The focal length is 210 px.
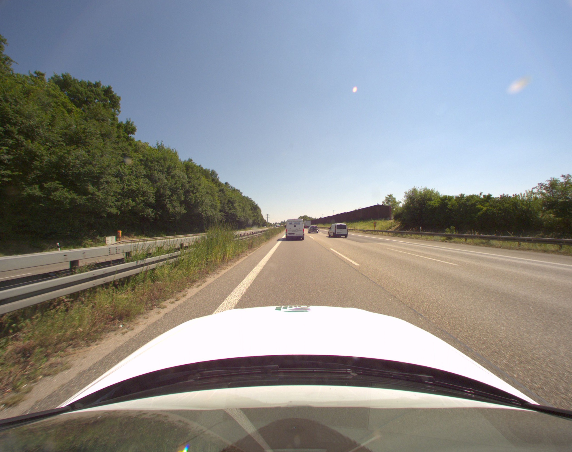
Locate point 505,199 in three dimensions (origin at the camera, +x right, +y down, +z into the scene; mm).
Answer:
(17927, -2055, 17788)

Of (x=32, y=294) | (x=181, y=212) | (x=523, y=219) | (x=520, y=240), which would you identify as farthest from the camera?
(x=181, y=212)

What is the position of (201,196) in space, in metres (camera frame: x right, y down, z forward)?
(-20.90, -6.49, 50.76)

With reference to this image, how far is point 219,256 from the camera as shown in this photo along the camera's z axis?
8430 mm

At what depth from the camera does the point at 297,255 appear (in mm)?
11144

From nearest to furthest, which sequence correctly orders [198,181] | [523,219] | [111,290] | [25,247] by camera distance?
[111,290], [523,219], [25,247], [198,181]

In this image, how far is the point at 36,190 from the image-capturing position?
19.1 metres

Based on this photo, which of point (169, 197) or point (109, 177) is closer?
point (109, 177)

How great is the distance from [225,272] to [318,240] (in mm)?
16172

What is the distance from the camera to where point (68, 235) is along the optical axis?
24789mm

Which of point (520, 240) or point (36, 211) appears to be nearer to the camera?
point (520, 240)

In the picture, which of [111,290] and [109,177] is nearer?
[111,290]

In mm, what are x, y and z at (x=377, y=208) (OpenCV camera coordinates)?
(21837, -4108, 53228)

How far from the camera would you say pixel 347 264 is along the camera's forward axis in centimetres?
829

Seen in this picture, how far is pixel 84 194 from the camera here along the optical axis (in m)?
25.3

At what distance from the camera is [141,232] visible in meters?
38.1

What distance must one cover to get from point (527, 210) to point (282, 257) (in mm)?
18881

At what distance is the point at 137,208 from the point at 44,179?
12695 mm

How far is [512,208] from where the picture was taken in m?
16.8

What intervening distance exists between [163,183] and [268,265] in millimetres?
38897

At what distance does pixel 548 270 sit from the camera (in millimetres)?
6975

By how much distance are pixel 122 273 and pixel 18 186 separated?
87.8 ft

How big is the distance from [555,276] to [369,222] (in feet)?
155
